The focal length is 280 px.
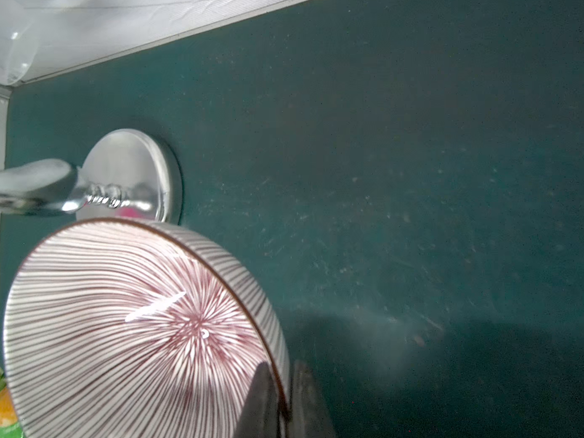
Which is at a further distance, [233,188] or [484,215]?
[233,188]

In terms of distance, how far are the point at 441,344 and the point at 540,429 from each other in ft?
0.211

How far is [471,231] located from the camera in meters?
0.199

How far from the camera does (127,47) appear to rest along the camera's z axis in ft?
1.107

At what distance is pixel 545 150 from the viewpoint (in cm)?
19.1

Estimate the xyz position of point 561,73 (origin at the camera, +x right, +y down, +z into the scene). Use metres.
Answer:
(0.168, -0.085, 0.191)

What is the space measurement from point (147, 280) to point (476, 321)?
0.201 metres

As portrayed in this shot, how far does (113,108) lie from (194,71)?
0.422 ft

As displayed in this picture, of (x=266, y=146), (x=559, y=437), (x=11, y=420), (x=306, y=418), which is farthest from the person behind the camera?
(x=11, y=420)

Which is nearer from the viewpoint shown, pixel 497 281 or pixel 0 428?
pixel 497 281

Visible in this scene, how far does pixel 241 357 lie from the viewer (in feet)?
0.417

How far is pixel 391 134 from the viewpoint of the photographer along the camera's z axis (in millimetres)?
222

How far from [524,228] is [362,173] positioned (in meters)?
0.106

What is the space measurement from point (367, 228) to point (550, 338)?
0.121m

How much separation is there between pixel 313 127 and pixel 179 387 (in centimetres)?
19.9

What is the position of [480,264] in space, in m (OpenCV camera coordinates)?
(0.123, 0.028, 0.195)

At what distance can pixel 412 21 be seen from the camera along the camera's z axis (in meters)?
0.224

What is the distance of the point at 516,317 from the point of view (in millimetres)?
186

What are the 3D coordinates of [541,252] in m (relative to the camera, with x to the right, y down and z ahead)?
(0.152, 0.019, 0.185)

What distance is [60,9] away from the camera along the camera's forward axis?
29.6cm

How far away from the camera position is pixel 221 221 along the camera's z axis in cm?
27.2

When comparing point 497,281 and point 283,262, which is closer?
point 497,281

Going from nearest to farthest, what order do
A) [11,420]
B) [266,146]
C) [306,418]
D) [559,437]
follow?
[306,418]
[559,437]
[266,146]
[11,420]
